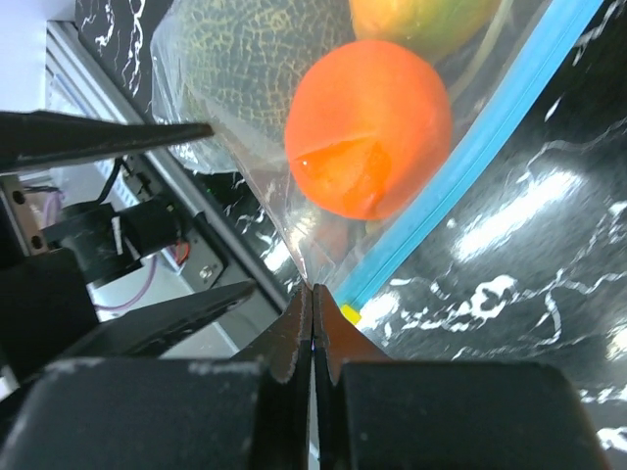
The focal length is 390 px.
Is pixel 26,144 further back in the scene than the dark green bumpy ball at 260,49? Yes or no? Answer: No.
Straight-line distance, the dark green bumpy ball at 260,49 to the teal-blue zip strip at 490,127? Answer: Best guess: 4.5 in.
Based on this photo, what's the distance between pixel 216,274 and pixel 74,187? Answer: About 13.2 in apart.
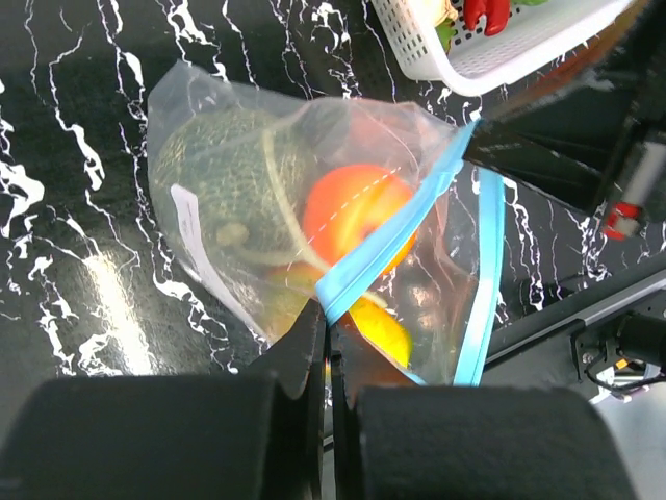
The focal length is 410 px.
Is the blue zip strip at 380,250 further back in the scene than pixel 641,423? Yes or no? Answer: No.
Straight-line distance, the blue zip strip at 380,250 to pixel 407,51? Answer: Best guess: 12.2 in.
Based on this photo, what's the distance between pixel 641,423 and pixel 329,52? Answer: About 27.6 in apart.
